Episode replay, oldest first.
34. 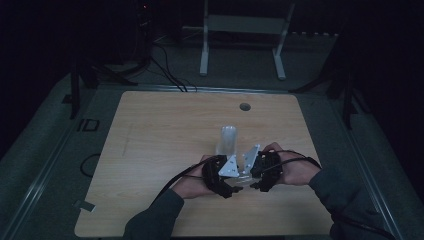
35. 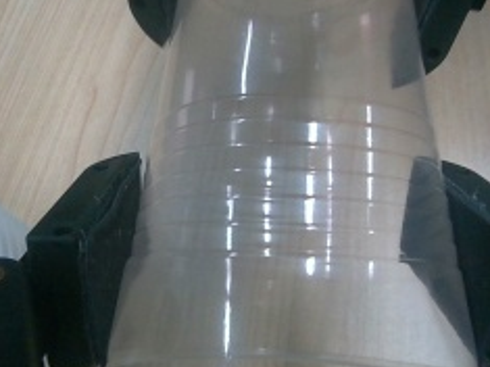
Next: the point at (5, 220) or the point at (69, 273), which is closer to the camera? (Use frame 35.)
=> point at (69, 273)
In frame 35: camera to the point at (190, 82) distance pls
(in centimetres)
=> 8.3
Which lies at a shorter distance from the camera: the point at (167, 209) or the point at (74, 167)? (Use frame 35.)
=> point at (167, 209)
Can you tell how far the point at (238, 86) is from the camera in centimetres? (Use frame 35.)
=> 7.8
